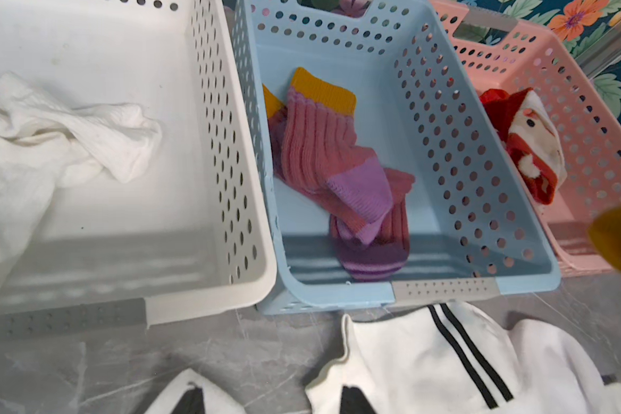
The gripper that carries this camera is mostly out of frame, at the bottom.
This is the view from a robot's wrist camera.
Can you see if the blue basket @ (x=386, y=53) is left of the fingertips? (yes/no) no
How far is the blue basket beyond where the jaws currently end, along the gripper axis? Report lengths in m. about 0.384 metres
Looking through the gripper camera, what's the vertical distance between the gripper's aim line and the blue basket? Report lengths in m. 0.045 metres up
